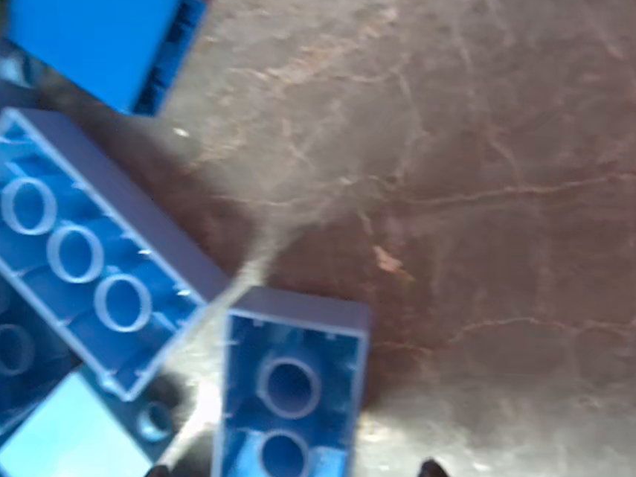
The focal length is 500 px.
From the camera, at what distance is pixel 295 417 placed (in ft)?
0.38

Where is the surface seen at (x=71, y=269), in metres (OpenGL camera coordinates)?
(-0.061, -0.007, -0.120)

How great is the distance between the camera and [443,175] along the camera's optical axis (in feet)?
0.40

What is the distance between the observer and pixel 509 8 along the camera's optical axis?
11.4cm

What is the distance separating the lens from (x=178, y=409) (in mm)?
146

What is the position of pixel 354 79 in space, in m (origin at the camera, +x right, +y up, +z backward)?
(0.009, 0.037, -0.122)

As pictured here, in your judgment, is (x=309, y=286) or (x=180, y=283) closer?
(x=180, y=283)

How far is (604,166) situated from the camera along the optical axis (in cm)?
11.7

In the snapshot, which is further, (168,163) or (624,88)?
(168,163)

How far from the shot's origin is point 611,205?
0.387 ft

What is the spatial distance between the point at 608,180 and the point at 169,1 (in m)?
0.11

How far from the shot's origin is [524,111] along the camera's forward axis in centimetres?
11.8

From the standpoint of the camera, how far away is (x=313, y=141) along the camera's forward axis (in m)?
0.13

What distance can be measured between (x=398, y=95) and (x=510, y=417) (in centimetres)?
7.9

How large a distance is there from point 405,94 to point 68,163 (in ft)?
0.27

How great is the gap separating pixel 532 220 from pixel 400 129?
3.7cm
